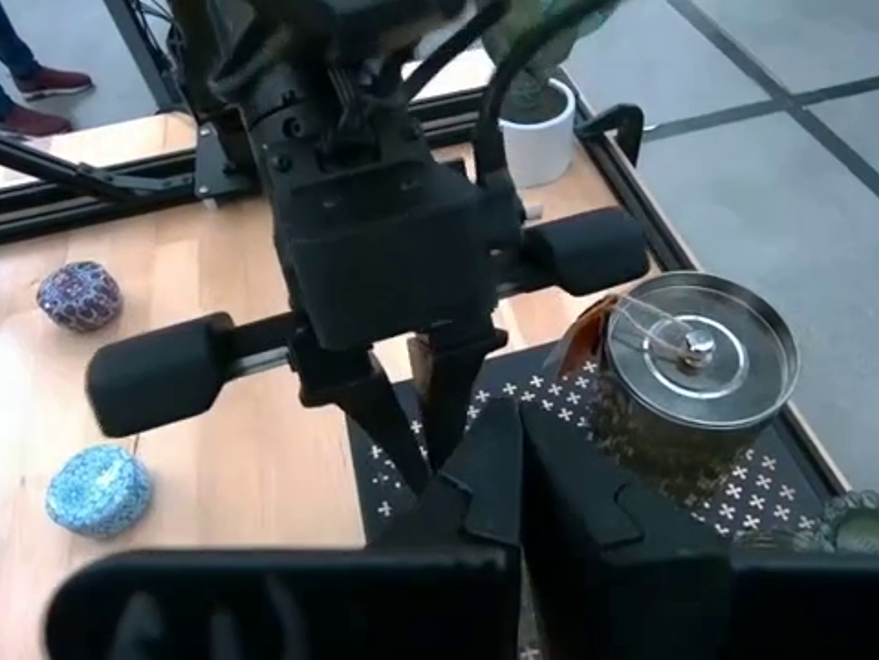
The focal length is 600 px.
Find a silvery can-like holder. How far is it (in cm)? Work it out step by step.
Position in the image: (700, 363)
Edge pixels: (608, 320), (759, 433)
Size in the image = sqrt((759 - 608)^2 + (433 - 320)^2) = 189 px
Actual size: about 7.1 cm
Distance = focal length * actual size / size in the image = 600 * 7.1 / 189 = 22.5 cm
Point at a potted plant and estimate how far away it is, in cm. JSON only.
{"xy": [537, 112], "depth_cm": 59.4}
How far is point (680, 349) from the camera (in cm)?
24.2
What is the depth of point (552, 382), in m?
0.34
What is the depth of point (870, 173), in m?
1.82
